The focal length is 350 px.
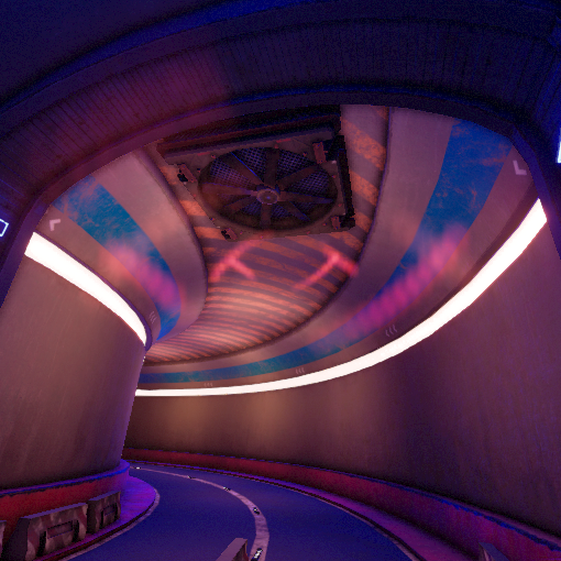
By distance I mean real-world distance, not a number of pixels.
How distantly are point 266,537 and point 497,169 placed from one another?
1380 centimetres

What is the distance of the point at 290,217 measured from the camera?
48.9ft

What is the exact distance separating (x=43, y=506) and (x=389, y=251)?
1504cm

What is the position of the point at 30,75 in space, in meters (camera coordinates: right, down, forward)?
(-6.22, -5.12, 8.61)

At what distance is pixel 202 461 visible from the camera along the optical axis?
1578 inches

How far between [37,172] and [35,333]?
5000 millimetres

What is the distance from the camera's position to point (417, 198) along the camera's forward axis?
11.7 metres

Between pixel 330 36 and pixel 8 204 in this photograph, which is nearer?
pixel 330 36

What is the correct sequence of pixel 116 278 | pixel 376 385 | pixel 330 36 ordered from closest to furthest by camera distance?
pixel 330 36 < pixel 116 278 < pixel 376 385

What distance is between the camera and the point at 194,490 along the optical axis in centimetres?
2329

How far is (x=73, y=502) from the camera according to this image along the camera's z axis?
41.2 feet

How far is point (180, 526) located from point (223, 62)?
1575 cm

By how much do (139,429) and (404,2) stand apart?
52.1 m

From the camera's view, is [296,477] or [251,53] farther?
[296,477]

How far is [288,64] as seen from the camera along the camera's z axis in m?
8.67

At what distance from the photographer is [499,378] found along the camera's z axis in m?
10.6

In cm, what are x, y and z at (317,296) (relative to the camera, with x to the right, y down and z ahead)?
(248, 102, 2356)

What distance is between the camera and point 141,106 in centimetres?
975

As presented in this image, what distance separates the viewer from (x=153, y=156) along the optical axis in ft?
39.6

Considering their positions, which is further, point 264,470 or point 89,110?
point 264,470

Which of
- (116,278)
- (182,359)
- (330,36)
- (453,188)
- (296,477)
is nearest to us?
(330,36)

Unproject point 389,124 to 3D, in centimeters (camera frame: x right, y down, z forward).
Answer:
(310, -442, 973)

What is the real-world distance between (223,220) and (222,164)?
2.77 meters
